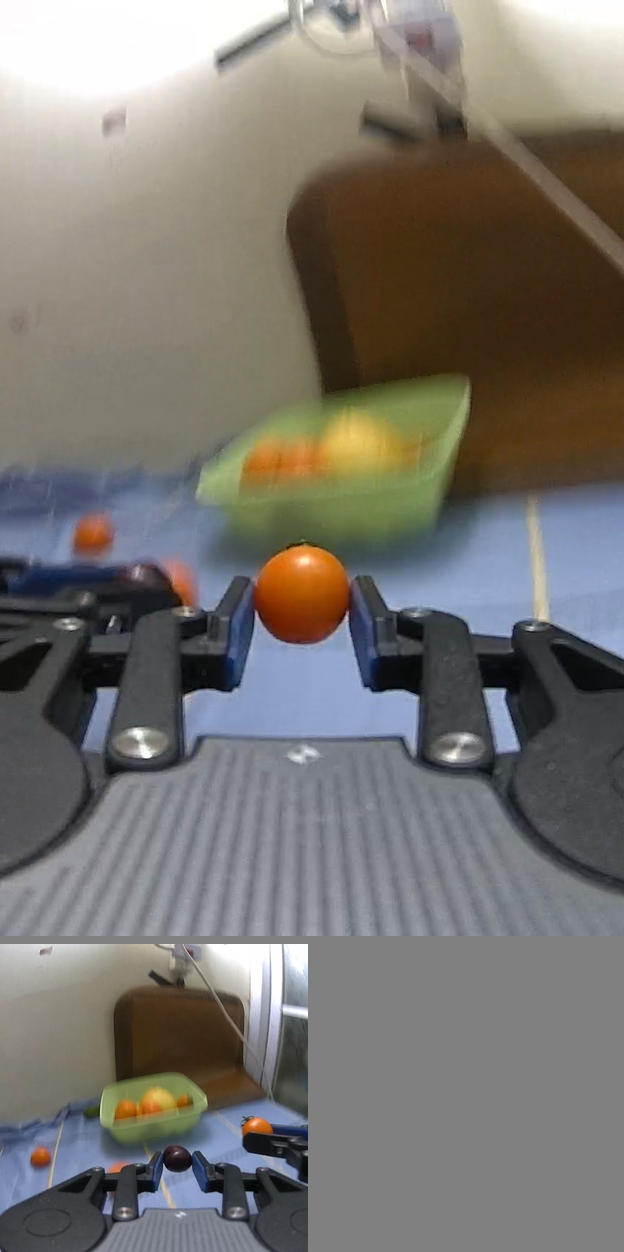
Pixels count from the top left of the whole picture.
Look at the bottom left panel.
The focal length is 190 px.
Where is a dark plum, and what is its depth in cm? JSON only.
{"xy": [178, 1158], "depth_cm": 14.3}
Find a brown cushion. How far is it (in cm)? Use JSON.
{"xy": [181, 1039], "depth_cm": 42.8}
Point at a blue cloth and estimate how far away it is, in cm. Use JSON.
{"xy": [213, 1201], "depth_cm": 20.3}
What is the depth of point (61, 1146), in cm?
28.5
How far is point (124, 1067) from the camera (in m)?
0.407
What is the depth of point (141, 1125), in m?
0.270
